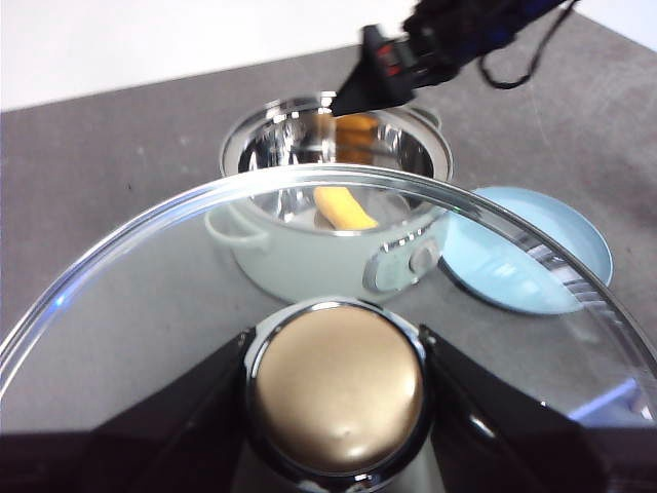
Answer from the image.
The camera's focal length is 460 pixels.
Q1. How far does the steamer at [258, 133] lie from the point of view of this shot? Use a full sentence.
A1. In camera coordinates, the steamer at [258, 133] has a depth of 51.5 centimeters.

Q2. How far does the spot at [630, 292] lie from the point of view of this shot? Use a full sentence.
A2. In camera coordinates, the spot at [630, 292] has a depth of 53.2 centimeters.

Q3. How far does the spot at [366, 66] lie from the point of view of this shot? Use a full sentence.
A3. In camera coordinates, the spot at [366, 66] has a depth of 37.9 centimeters.

Q4. How far does the spot at [452, 34] lie from the point of view of this shot? Use a full sentence.
A4. In camera coordinates, the spot at [452, 34] has a depth of 34.7 centimeters.

Q5. How far does the spot at [150, 359] lie from the point of view of this shot? Use a full sentence.
A5. In camera coordinates, the spot at [150, 359] has a depth of 46.3 centimeters.

